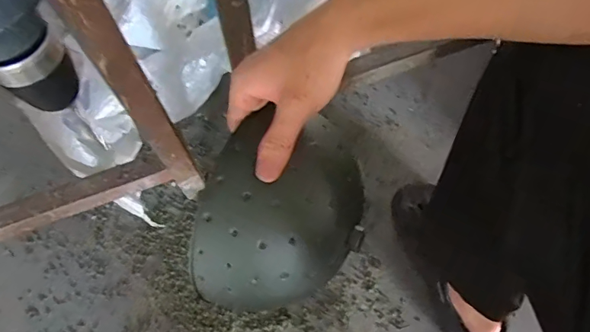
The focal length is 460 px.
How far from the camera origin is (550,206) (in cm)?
42.4

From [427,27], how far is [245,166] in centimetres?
17.0

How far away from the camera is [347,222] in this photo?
40.2 cm

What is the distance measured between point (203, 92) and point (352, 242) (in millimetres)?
409

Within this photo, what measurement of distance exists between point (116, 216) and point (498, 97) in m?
0.676

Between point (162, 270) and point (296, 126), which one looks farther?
point (162, 270)

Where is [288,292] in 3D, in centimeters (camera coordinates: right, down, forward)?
(-0.5, 10.5, 37.9)

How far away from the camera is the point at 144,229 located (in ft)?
2.691

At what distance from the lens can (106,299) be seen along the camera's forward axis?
77.2cm

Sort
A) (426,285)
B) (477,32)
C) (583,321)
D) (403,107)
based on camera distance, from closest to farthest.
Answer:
(477,32), (583,321), (426,285), (403,107)

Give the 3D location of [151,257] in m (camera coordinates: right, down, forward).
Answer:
(-0.250, 0.160, 0.800)

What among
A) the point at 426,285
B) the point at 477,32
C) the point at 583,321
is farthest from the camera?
the point at 426,285

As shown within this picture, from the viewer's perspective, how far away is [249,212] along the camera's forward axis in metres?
0.348

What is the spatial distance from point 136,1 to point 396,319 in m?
0.617

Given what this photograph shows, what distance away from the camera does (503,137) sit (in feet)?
1.415

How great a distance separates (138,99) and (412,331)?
1.786 feet

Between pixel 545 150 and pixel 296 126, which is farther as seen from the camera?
pixel 545 150

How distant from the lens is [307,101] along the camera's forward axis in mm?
333

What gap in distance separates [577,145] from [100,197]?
0.648 metres

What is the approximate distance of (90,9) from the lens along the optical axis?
1.375ft

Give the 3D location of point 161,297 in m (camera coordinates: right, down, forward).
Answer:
(-0.225, 0.221, 0.773)

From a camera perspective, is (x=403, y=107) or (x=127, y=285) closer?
(x=127, y=285)

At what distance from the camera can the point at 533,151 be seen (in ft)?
1.384
